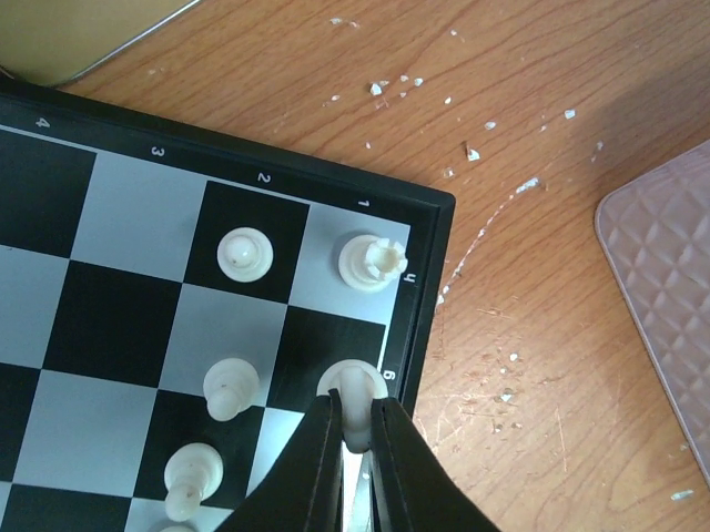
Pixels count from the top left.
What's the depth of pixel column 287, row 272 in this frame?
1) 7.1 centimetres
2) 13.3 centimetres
2)
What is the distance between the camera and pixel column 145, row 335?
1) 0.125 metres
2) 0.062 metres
1)
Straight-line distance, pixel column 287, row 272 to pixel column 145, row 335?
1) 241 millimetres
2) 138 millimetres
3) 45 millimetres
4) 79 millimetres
3)
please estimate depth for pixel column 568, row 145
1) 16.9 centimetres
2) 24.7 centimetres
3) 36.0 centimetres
1)
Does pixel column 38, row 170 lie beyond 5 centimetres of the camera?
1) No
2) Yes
2)
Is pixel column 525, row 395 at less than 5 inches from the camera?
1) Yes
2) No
2)
